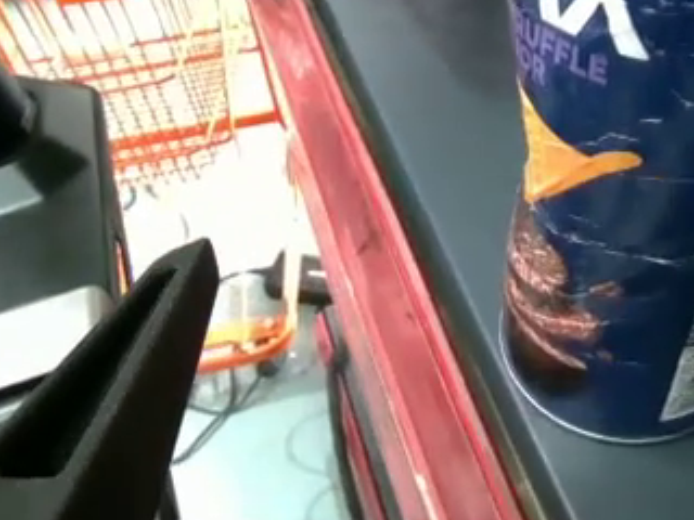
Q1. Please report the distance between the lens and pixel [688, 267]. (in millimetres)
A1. 127 millimetres.

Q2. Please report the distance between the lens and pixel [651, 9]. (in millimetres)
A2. 93 millimetres.

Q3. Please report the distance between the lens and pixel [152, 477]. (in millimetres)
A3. 98 millimetres.

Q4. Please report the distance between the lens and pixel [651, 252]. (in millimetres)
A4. 127 millimetres.

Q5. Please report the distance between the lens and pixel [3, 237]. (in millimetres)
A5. 438 millimetres.

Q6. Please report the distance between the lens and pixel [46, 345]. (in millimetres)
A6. 379 millimetres.

